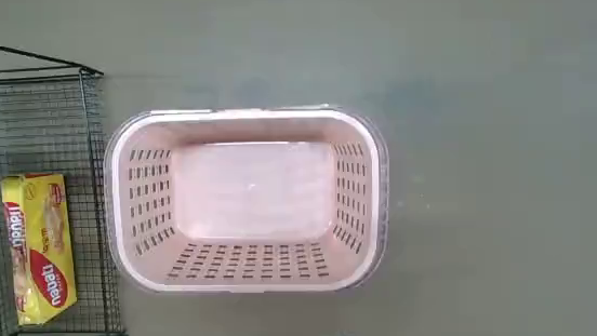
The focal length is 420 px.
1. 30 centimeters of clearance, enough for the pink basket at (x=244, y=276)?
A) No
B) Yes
B)
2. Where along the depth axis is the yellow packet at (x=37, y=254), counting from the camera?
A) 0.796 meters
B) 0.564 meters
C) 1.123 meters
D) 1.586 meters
B)
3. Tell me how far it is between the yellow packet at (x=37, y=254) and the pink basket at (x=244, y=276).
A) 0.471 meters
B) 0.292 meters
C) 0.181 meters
B)
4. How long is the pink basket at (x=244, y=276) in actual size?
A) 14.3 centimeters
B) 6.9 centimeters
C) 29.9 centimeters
C)
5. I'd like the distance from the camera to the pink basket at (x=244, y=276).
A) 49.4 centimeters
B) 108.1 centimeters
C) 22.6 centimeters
A)
